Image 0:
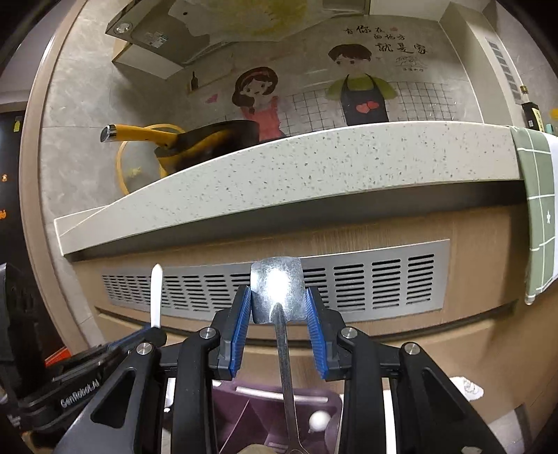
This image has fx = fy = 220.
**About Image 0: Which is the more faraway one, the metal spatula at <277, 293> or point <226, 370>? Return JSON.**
{"result": "metal spatula at <277, 293>"}

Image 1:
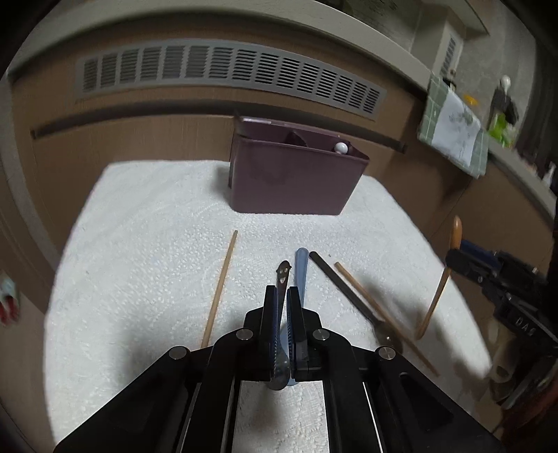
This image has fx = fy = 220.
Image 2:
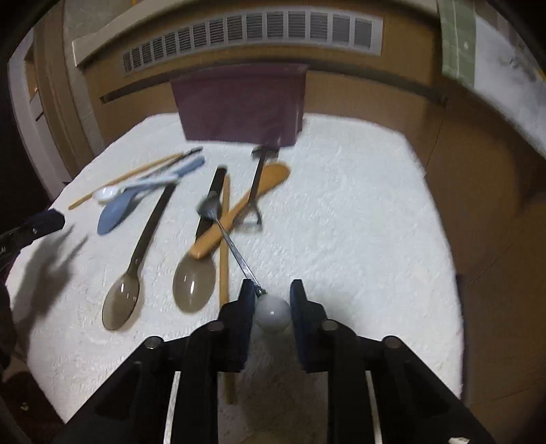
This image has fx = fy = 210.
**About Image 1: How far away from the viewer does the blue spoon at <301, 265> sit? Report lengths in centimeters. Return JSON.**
{"result_cm": 24.1}

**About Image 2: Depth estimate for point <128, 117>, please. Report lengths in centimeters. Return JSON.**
{"result_cm": 43.0}

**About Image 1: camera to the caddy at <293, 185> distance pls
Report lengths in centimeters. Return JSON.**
{"result_cm": 27.2}

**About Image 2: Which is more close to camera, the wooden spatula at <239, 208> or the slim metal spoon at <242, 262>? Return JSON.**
{"result": "slim metal spoon"}

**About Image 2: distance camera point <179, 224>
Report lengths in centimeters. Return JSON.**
{"result_cm": 18.0}

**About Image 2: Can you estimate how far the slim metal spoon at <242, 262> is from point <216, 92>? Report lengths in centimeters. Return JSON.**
{"result_cm": 21.9}

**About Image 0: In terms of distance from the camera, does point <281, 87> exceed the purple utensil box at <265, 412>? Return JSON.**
{"result": true}

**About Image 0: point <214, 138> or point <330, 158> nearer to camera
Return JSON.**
{"result": "point <330, 158>"}

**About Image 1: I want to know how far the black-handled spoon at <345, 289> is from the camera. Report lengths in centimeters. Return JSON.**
{"result_cm": 23.3}

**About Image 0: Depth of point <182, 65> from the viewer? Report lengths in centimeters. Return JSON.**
{"result_cm": 70.6}

